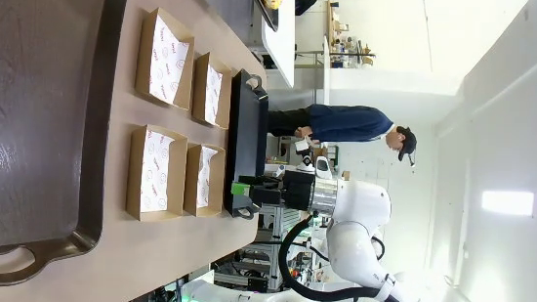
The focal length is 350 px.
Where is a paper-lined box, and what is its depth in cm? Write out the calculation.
Location: (157, 162)
Edges: (153, 220), (160, 127)
Apparent size = √((160 − 153)² + (220 − 127)²) = 93 px
Physical size ≈ 15.6 cm
Distance from the camera = focal length × physical size / apparent size = 350 × 15.6 / 93 = 58.7 cm
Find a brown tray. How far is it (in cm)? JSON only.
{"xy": [19, 35], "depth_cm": 29.7}
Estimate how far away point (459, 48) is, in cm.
358.1
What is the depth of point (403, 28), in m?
3.924
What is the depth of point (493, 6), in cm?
325.9
